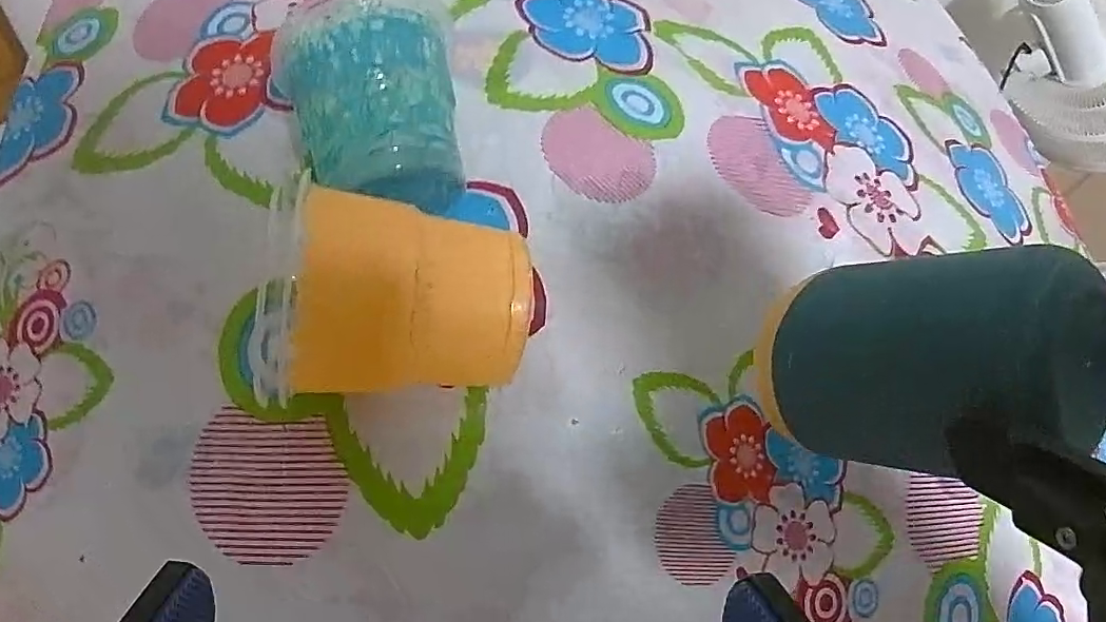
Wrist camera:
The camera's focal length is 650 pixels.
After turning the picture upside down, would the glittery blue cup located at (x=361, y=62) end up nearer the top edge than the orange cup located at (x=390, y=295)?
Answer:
No.
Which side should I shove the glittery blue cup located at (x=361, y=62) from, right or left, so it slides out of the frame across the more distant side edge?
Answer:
Left.
